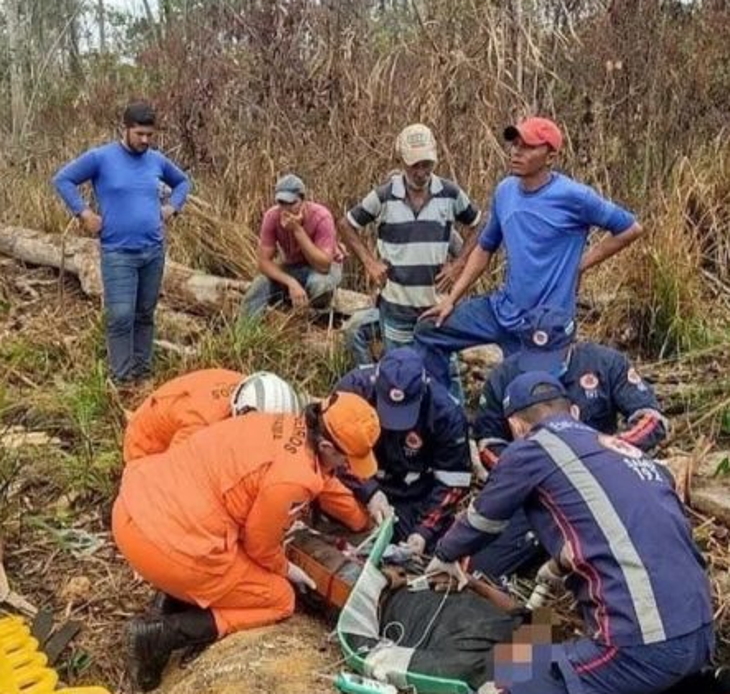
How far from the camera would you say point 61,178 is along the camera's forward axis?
20.3 feet

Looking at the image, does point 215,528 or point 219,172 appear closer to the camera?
point 215,528

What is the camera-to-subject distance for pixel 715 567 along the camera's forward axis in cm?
383

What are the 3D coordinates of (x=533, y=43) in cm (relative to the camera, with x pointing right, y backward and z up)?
(105, -691, 189)

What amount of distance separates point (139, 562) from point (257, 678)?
0.68 m

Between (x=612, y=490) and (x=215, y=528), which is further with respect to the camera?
(x=215, y=528)

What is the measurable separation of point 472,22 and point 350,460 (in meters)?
4.12

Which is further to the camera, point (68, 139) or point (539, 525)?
point (68, 139)

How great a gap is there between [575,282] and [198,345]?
2333mm

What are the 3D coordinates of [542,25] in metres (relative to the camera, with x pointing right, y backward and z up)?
(1.15, -7.14, 2.07)

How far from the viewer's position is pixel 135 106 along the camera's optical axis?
624 centimetres

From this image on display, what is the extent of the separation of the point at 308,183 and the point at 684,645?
5.40m

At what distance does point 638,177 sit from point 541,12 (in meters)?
1.24

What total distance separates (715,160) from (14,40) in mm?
8026

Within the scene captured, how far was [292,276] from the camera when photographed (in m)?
6.58

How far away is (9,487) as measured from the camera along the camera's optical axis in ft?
14.4

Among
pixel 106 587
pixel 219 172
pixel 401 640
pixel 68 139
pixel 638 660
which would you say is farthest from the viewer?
pixel 68 139

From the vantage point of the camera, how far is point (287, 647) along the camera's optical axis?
3.66 meters

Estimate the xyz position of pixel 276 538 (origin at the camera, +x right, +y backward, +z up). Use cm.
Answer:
(-31, -379, -67)

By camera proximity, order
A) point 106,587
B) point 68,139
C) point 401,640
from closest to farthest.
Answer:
1. point 401,640
2. point 106,587
3. point 68,139

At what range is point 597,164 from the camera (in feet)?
23.9

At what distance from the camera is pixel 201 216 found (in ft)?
26.5

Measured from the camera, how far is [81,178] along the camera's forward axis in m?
6.23
